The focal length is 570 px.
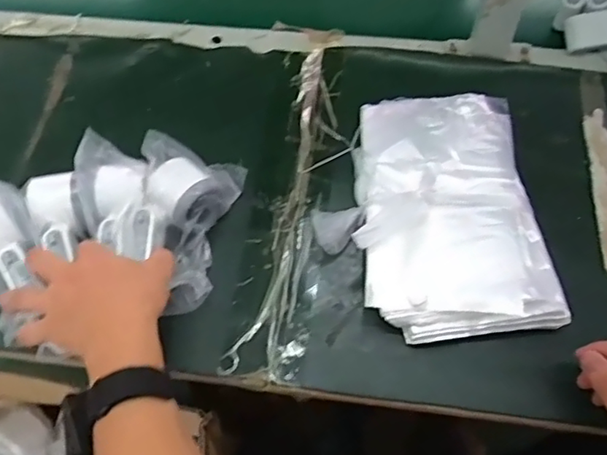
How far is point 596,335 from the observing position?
1.715 feet

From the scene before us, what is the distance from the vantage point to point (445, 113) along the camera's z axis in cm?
58.3

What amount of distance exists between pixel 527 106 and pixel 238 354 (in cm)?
39.8

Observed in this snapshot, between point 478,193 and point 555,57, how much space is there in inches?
10.42

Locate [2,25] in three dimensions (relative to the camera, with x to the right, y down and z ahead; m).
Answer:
(-0.387, -0.260, 0.728)

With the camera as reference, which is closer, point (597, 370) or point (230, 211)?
point (597, 370)

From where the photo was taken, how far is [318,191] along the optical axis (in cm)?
58.4

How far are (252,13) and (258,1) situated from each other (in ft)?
0.276

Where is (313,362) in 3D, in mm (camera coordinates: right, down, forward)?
(9, 120, 503)

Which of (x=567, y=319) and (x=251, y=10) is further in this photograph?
(x=251, y=10)

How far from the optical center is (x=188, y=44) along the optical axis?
708 millimetres

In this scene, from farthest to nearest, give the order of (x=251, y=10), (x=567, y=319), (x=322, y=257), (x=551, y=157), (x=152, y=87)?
(x=251, y=10) > (x=152, y=87) > (x=551, y=157) > (x=322, y=257) > (x=567, y=319)

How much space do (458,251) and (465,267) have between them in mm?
15

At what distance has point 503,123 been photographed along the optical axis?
0.560m

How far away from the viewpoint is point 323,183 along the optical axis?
1.918ft

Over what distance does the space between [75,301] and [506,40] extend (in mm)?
521

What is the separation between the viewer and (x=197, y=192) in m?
0.526

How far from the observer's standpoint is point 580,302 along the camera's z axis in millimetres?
527

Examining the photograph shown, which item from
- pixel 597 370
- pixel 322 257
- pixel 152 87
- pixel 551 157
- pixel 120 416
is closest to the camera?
pixel 120 416

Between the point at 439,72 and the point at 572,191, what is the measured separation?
0.191m

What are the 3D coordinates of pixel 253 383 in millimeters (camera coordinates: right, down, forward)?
(-43, 134, 487)

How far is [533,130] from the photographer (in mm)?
598

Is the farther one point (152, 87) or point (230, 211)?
point (152, 87)
